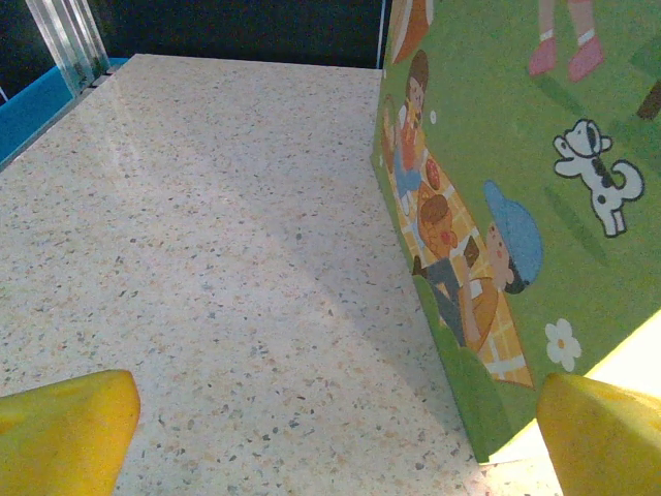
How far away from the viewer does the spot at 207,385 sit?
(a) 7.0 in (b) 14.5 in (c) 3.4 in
a
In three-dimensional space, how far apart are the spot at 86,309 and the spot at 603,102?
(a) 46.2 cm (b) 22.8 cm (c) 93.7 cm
b
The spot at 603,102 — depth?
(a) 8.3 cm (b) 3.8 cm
a
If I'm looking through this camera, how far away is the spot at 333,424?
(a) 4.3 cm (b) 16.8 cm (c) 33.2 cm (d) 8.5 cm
b
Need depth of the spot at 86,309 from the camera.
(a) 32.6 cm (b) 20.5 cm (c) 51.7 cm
b
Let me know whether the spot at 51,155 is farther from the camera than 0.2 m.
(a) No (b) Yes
b
